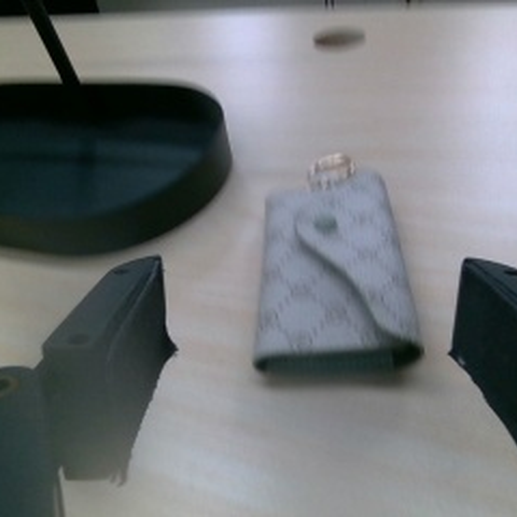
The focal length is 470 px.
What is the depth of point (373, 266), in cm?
19.3
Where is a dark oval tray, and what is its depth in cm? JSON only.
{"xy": [46, 166], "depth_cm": 33.4}
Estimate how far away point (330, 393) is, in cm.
18.5
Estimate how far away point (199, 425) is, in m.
0.183
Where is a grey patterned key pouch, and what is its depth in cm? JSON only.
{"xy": [337, 328], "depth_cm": 18.2}
